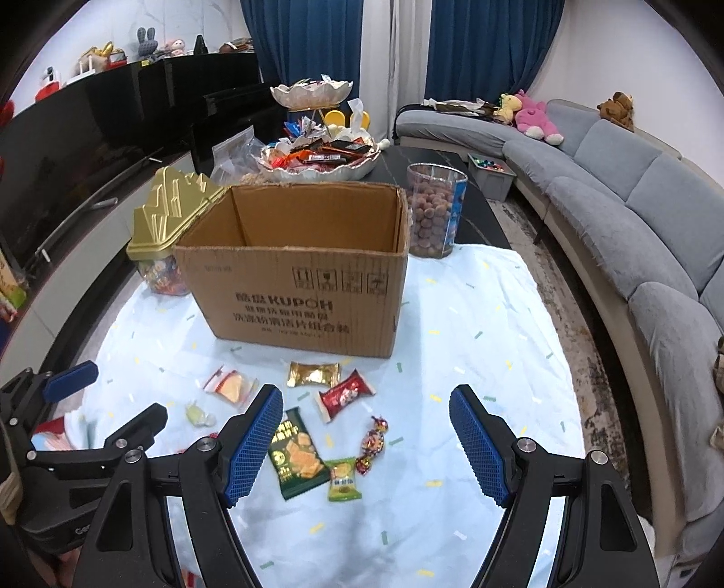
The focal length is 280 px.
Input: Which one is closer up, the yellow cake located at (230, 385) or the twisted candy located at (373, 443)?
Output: The twisted candy.
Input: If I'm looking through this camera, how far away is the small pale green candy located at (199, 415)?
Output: 26 cm.
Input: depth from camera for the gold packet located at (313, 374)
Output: 30 cm.
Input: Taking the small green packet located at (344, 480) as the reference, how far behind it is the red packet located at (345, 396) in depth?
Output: 6 cm.
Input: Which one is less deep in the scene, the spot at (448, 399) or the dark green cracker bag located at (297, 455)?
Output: The dark green cracker bag located at (297, 455).
